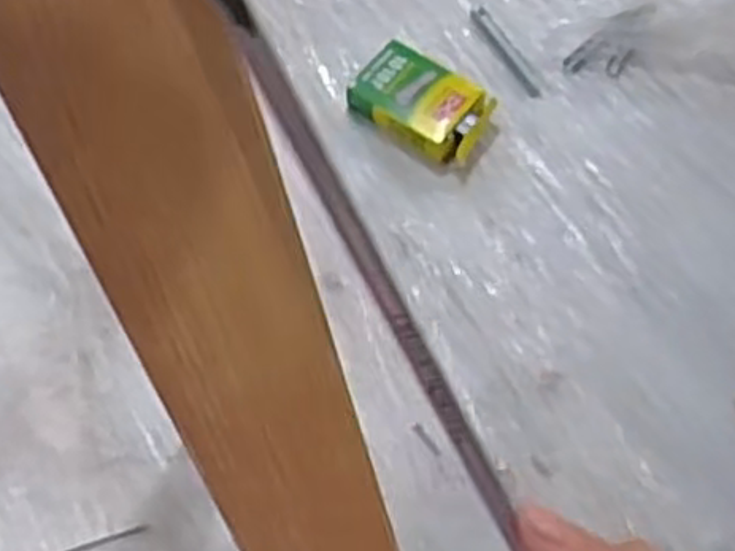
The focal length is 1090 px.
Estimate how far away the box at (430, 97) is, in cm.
101.7
